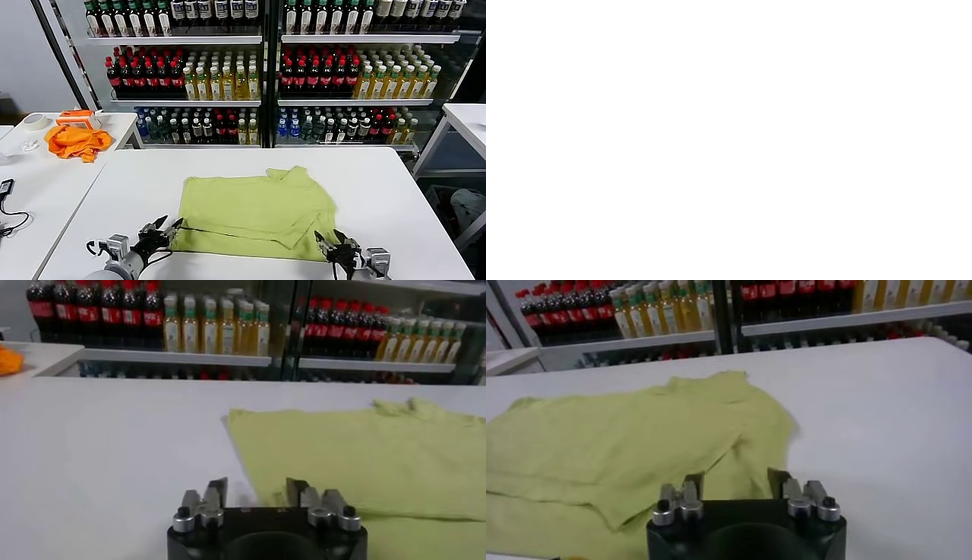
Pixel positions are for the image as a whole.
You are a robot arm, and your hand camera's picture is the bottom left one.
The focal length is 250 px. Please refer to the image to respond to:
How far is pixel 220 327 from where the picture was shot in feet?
3.230

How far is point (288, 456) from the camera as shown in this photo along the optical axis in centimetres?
31.8

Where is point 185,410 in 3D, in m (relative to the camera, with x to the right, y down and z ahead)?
(-0.093, -0.021, 0.402)

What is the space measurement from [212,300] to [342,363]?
623 millimetres

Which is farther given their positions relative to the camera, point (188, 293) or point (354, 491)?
point (188, 293)

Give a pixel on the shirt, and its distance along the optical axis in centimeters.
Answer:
(364, 459), 32.8 centimeters

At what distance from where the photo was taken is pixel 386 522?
0.235 m

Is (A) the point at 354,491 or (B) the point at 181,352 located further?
(B) the point at 181,352

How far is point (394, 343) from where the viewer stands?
1160 millimetres

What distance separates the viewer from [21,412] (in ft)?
1.147

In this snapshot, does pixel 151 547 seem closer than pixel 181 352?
Yes

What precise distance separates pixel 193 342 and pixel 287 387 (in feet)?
1.904

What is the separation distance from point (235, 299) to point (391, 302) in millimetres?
943

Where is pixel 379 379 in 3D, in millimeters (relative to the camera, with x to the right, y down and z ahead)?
(764, -250, 1399)

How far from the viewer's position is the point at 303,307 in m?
0.904

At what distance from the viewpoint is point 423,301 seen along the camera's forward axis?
1.429m

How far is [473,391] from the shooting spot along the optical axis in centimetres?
65.9

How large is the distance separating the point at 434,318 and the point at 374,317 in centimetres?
45.3
